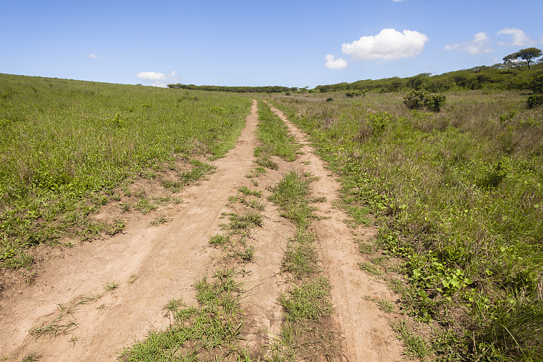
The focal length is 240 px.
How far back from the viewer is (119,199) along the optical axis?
16.8ft

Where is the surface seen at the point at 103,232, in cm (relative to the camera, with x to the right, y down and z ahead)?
(-300, 91, 421)

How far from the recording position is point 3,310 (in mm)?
2747

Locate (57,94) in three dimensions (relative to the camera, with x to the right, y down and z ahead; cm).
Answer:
(-1619, -653, 1767)

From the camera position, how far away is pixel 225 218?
4798 mm

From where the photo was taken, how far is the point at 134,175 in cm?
613

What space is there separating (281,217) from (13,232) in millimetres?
4433

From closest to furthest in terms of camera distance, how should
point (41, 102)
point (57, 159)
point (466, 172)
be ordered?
point (57, 159) → point (466, 172) → point (41, 102)

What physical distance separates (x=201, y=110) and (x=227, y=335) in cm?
1640

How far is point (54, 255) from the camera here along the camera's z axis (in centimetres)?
352

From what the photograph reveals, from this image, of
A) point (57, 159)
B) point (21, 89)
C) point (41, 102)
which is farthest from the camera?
point (21, 89)

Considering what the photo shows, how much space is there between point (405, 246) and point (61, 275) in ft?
17.2

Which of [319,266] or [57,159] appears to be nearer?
[319,266]

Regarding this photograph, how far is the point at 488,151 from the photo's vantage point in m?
8.77

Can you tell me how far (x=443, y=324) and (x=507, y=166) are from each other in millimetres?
6565

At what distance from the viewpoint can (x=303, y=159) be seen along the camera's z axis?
29.8ft

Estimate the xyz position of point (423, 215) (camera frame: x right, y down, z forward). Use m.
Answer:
(2.87, 0.65, 4.53)

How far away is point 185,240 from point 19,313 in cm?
205

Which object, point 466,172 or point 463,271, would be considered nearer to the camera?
point 463,271

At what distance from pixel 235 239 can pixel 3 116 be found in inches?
484

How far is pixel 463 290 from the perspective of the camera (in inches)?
123

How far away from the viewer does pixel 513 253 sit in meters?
3.49

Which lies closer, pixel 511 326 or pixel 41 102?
pixel 511 326
